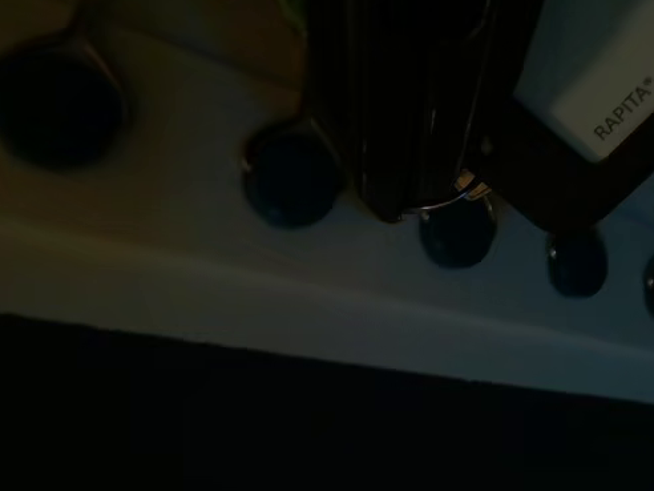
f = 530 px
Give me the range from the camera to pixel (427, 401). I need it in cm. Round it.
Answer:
Close to 13 cm.
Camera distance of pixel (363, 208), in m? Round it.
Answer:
Around 0.12 m.
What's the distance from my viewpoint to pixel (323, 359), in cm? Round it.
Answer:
Roughly 12 cm.
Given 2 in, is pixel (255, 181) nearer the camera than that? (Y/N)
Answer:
N
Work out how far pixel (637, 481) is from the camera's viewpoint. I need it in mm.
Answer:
Roughly 153 mm.
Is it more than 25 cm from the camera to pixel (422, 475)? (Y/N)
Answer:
N
